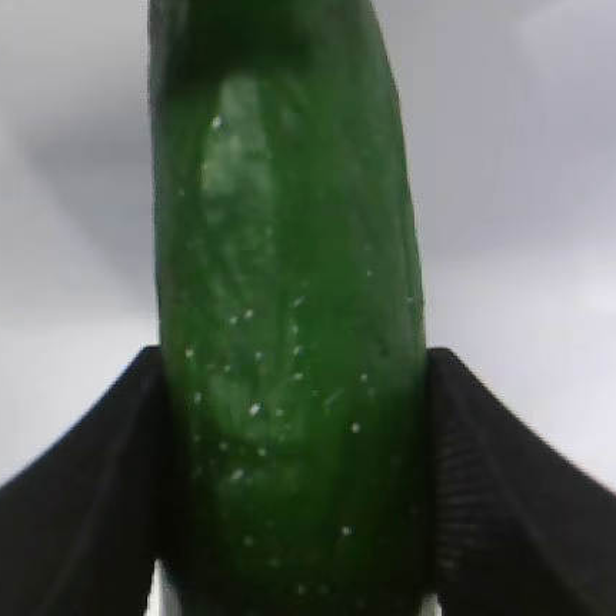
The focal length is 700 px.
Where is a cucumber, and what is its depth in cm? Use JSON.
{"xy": [287, 257], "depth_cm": 10.1}
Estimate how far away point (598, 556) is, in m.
0.06
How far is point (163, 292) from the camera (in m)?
0.11
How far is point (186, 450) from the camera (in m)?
0.10
